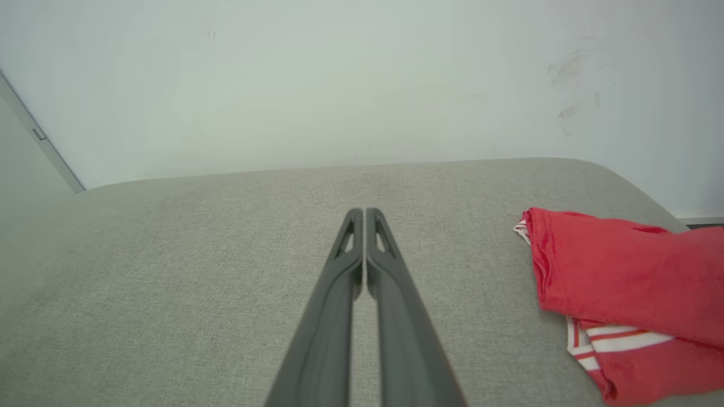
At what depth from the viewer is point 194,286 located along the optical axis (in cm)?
29.1

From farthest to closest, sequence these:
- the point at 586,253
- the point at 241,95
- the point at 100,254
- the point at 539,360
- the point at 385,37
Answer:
the point at 241,95
the point at 385,37
the point at 100,254
the point at 586,253
the point at 539,360

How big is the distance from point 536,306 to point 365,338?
0.15 metres

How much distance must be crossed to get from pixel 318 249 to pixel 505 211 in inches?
9.21

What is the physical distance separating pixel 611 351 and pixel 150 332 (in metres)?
0.38

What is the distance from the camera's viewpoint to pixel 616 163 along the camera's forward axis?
0.62 metres

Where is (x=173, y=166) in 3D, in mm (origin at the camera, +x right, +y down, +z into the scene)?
(-537, -94, 784)

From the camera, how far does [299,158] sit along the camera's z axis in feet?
2.36

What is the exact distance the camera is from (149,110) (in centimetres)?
69.8

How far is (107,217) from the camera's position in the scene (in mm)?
447

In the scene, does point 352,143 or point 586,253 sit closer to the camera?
point 586,253

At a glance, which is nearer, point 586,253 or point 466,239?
point 586,253

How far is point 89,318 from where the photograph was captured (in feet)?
0.89

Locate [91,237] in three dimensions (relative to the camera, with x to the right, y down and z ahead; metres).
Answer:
(-0.405, 0.058, 0.398)

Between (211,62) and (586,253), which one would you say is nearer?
(586,253)

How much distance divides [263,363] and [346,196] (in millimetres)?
240

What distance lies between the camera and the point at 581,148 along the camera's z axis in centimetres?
61.7

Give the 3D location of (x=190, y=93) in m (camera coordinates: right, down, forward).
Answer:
(-0.411, -0.257, 0.660)

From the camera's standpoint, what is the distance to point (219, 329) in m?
0.25

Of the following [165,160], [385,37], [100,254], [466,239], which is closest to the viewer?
[466,239]

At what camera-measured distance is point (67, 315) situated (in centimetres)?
27.8

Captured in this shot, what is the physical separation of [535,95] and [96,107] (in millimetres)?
1091

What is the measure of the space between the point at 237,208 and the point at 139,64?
527mm
